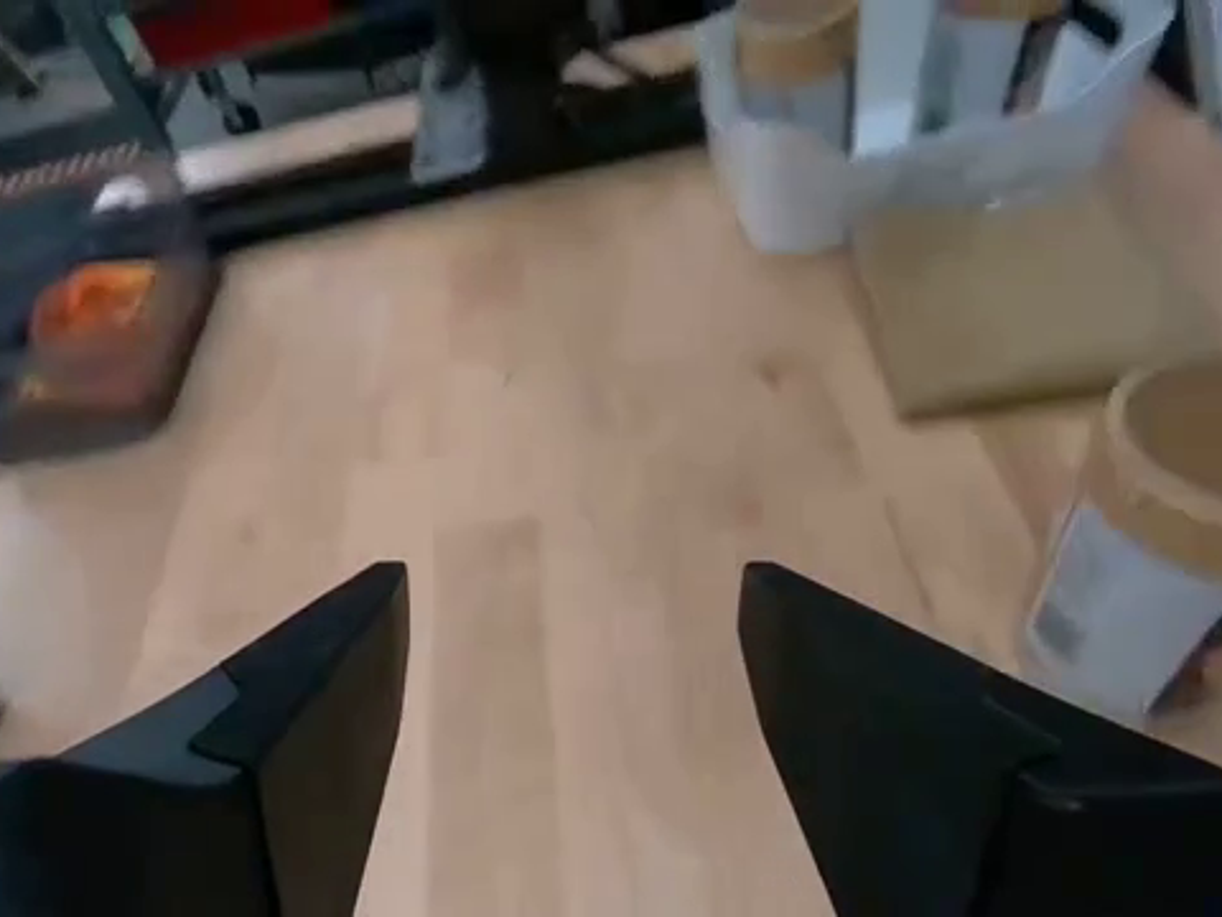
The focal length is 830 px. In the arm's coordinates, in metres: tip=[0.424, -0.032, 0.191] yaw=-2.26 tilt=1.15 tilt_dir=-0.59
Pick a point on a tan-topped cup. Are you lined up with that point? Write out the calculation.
Tan-topped cup: at (1179, 533)
Where the gripper would land if lowered vertically: below the image
Gap right in the image ≈ 0.133 m
Gap up in the image ≈ 0.062 m
Image right, in the arm's axes = (cos(yaw), sin(yaw)) = (cos(-2.26), sin(-2.26)) = (-0.636, -0.772)
Image up, in the arm's axes = (-sin(yaw), cos(yaw)) = (0.772, -0.636)
Move = gap right × image right + gap up × image up = 0.133 × (-0.636, -0.772) + 0.062 × (0.772, -0.636) = (-0.037, -0.142) m
New position = tip + move = (0.424, -0.032) + (-0.037, -0.142) = (0.387, -0.174) m
Distance to move = √((-0.037)² + (-0.142)²) = 0.147 m
Lined up (within 0.02 m)? 0.147 ≥ 0.02, so no
